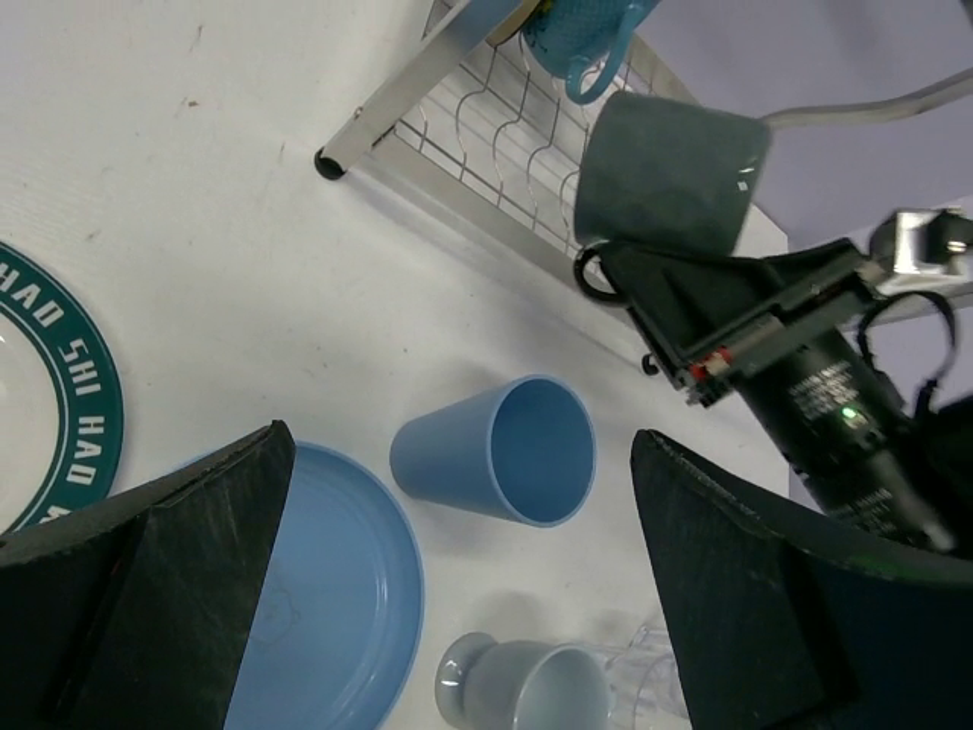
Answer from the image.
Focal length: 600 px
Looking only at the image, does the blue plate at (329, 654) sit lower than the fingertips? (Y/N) Y
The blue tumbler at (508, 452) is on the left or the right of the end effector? right
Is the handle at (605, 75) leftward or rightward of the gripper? right
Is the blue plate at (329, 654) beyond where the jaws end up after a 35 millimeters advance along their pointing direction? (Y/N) N
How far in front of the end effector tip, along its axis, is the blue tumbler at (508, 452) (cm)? 13.9 centimeters
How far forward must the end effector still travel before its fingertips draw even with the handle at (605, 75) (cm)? 42.1 centimeters
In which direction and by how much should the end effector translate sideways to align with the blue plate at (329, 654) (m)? left 0.091 meters
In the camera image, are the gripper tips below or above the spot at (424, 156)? below
